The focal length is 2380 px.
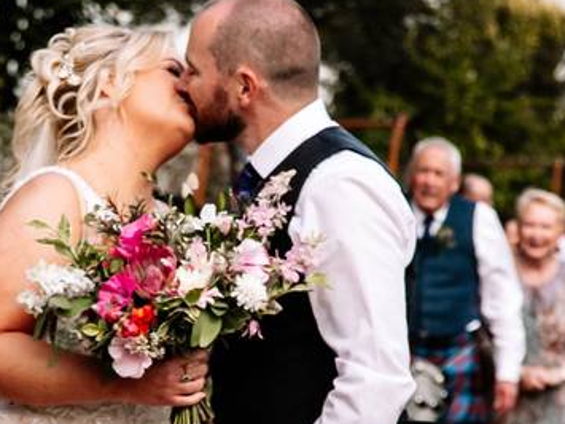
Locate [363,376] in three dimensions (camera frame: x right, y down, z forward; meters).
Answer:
(0.17, 0.35, 5.05)

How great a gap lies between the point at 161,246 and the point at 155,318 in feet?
0.51

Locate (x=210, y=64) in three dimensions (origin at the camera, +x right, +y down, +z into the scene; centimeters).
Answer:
(-16, -33, 529)

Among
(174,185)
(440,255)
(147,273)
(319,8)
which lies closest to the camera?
(147,273)

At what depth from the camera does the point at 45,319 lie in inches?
199

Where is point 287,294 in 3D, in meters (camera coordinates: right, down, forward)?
(0.01, 0.18, 5.17)

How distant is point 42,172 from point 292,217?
22.8 inches

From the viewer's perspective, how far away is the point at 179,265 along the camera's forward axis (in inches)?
195

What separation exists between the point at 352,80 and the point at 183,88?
27.1m

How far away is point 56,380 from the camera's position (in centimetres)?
515

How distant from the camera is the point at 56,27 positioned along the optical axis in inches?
892

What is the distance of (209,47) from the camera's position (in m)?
5.28

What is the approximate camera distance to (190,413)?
5.18 m

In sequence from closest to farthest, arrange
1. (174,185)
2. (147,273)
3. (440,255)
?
(147,273), (440,255), (174,185)

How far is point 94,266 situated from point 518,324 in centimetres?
601

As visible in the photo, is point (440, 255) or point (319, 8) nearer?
point (440, 255)

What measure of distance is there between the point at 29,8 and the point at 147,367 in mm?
17489

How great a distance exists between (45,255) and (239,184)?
0.54m

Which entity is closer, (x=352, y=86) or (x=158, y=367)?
(x=158, y=367)

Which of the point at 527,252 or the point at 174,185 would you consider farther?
the point at 174,185

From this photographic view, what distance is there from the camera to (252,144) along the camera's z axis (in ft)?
17.7

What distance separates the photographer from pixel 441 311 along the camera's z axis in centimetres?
1088

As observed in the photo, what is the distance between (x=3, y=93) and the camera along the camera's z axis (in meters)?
22.0
